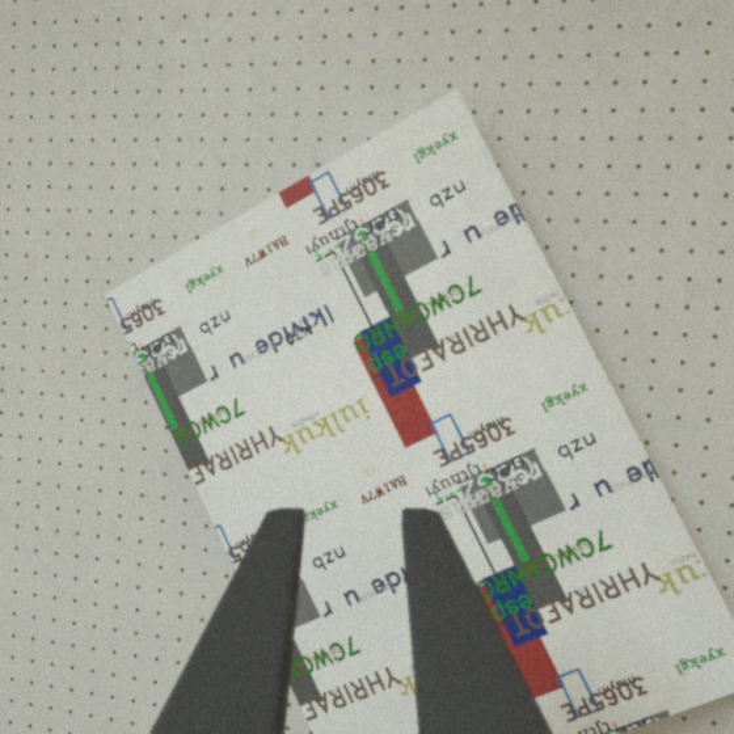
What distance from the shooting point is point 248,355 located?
21.5 centimetres

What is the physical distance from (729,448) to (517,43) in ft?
0.503

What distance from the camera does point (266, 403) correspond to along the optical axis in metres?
0.215

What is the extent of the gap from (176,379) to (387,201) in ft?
0.313

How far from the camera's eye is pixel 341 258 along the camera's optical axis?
0.208 m

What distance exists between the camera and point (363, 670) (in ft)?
0.693

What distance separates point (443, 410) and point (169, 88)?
0.160 metres

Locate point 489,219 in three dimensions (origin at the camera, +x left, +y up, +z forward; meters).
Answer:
(-0.039, 0.047, 0.199)

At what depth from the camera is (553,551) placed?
198 mm

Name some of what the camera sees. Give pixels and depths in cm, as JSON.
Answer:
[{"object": "book", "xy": [433, 399], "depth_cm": 20.4}]

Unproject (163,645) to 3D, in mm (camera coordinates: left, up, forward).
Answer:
(80, -109, 246)

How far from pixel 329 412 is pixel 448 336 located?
47 mm

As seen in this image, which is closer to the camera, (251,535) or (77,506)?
(251,535)

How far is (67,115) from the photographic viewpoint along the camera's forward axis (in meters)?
0.247

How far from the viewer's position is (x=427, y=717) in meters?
0.082

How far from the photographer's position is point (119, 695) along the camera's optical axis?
250mm

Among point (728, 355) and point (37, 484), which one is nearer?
point (728, 355)

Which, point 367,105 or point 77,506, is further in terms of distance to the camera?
point 77,506
